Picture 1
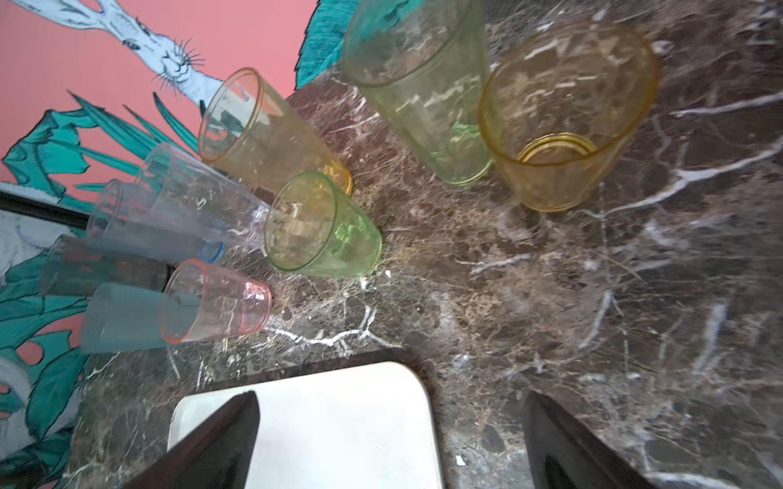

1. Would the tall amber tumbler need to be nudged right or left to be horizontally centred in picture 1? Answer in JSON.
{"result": "left"}
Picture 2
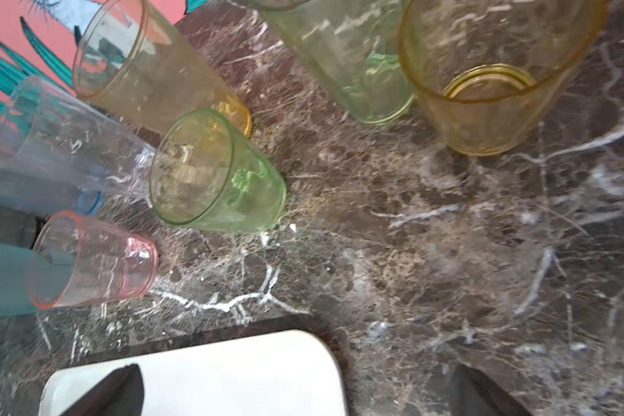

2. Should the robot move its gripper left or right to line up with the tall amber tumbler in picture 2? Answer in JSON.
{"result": "right"}
